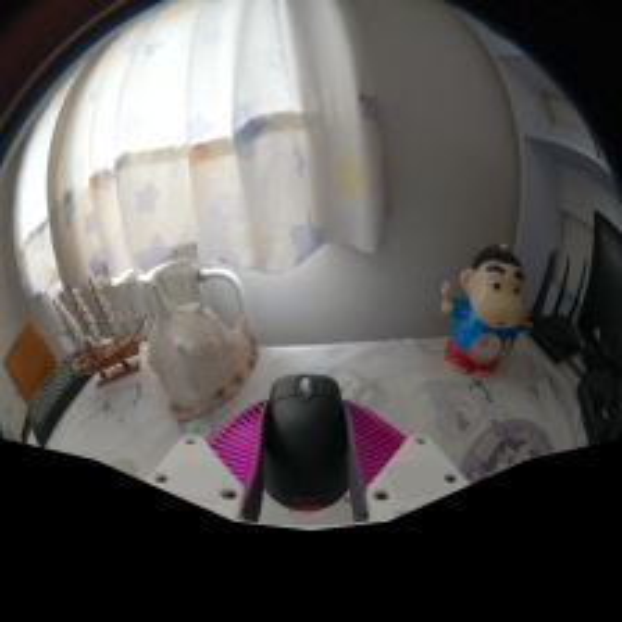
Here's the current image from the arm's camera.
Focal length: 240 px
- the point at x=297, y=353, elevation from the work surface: 0.0 centimetres
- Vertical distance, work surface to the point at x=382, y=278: 2.6 centimetres
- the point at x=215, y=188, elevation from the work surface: 29.9 centimetres
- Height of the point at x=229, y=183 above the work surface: 30.4 centimetres
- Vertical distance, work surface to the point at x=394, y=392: 0.0 centimetres
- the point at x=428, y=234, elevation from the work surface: 15.6 centimetres
